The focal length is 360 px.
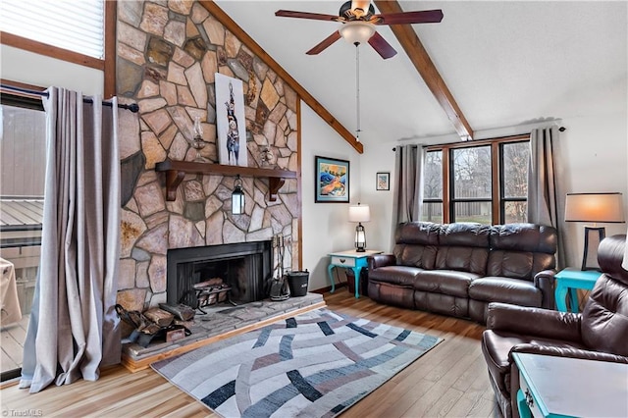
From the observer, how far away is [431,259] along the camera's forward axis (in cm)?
482

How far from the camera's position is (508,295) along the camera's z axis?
3.67 m

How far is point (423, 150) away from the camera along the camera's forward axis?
5363 millimetres

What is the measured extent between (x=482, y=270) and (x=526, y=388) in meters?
3.24

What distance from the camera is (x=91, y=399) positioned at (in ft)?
7.91

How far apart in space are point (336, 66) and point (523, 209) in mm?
3086

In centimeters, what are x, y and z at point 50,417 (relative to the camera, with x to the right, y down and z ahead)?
(-161, 127, 220)

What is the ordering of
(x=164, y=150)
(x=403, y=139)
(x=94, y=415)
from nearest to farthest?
(x=94, y=415) → (x=164, y=150) → (x=403, y=139)

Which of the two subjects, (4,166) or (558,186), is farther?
(558,186)

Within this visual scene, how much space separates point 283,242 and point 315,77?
7.29 ft

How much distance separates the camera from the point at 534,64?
367 cm

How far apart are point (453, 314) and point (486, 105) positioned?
258 cm

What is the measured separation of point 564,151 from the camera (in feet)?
14.3

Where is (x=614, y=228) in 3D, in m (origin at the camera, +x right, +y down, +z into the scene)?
(3.34, 0.21, 3.99)

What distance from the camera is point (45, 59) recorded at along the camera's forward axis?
2.83m

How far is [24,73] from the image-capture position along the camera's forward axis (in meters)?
2.71

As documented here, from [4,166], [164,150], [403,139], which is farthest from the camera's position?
[403,139]

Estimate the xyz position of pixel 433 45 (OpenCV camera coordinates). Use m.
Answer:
(1.25, -1.71, 3.76)

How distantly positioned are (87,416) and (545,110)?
525 centimetres

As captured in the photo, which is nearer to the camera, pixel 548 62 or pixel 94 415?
pixel 94 415

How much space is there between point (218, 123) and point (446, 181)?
3.35 meters

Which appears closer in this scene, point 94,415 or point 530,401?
point 530,401

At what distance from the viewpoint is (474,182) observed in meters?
5.18
